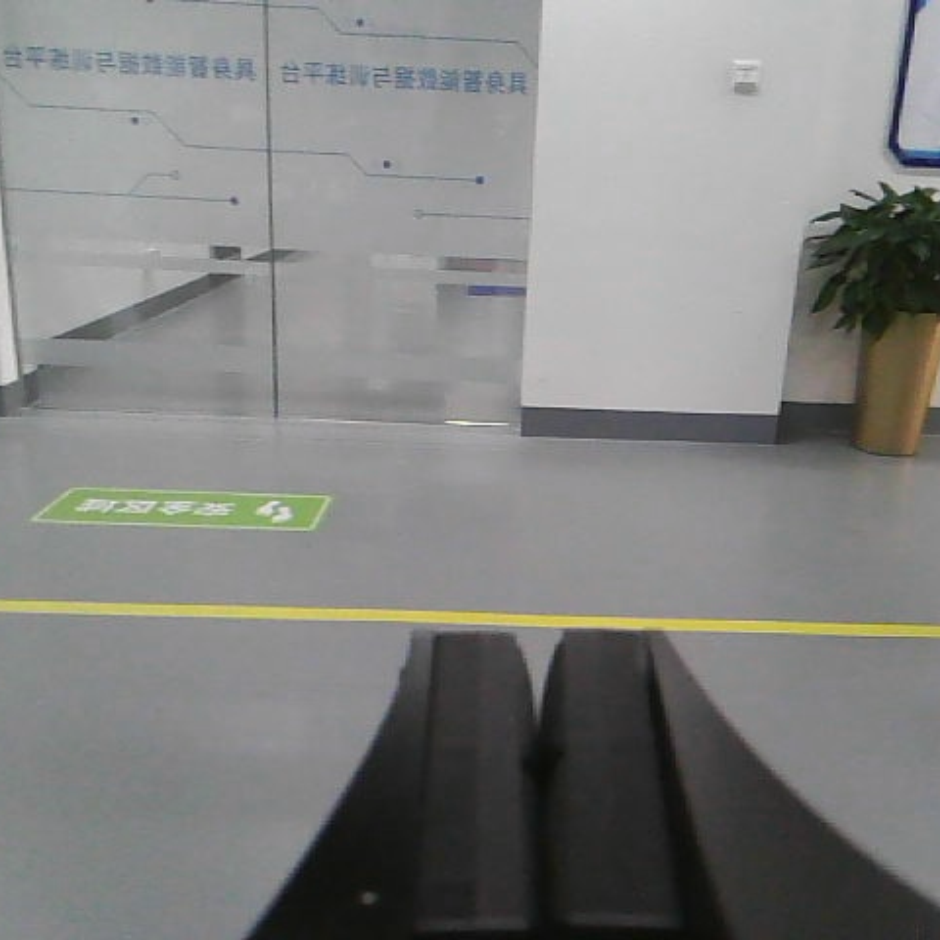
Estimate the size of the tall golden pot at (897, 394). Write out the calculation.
Physical size ≈ 51.3 cm
Edges: (891, 455), (907, 315)
Size in pixels = √((907 − 891)² + (455 − 315)²) = 141 px
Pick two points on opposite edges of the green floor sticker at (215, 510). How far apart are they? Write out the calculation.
Physical size ≈ 75.3 cm
Edges: (52, 504), (324, 514)
Size in pixels = √((324 − 52)² + (514 − 504)²) = 272 px
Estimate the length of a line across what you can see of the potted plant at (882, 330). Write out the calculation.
Physical size ≈ 83.9 cm
Edges: (855, 416), (928, 189)
Size in pixels = √((928 − 855)² + (416 − 189)²) = 238 px
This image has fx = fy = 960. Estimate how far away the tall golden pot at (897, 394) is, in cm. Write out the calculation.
Distance from the camera = focal length × physical size / size in pixels = 960 × 51.3 / 141 = 349.3 cm
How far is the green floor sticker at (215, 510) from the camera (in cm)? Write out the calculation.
Distance from the camera = focal length × physical size / size in pixels = 960 × 75.3 / 272 = 265.8 cm
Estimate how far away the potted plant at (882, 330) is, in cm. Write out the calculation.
Distance from the camera = focal length × physical size / size in pixels = 960 × 83.9 / 238 = 338.4 cm
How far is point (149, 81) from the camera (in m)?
3.25
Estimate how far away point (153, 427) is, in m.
3.43
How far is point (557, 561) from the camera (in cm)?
248.6
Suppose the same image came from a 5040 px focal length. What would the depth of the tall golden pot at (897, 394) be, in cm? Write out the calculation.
Distance from the camera = focal length × physical size / size in pixels = 5040 × 51.3 / 141 = 1833.7 cm
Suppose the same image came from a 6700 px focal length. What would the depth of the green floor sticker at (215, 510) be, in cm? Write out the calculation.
Distance from the camera = focal length × physical size / size in pixels = 6700 × 75.3 / 272 = 1854.8 cm
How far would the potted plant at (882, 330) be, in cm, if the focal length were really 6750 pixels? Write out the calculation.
Distance from the camera = focal length × physical size / size in pixels = 6750 × 83.9 / 238 = 2379.5 cm
